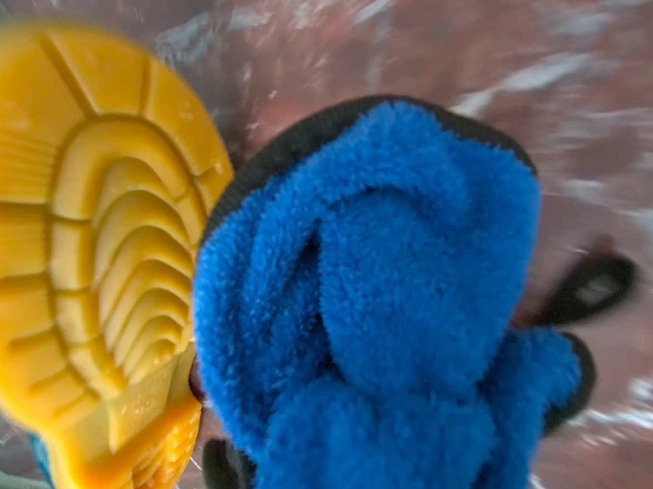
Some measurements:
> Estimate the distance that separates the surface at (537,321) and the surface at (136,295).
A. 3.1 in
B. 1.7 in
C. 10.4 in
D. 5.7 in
D
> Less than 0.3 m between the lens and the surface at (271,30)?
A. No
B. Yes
B
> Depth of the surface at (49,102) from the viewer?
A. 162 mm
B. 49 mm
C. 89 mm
C
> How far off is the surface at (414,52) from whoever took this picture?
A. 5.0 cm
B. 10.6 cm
B
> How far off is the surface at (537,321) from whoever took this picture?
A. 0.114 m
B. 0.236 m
A
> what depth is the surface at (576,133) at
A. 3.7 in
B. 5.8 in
A
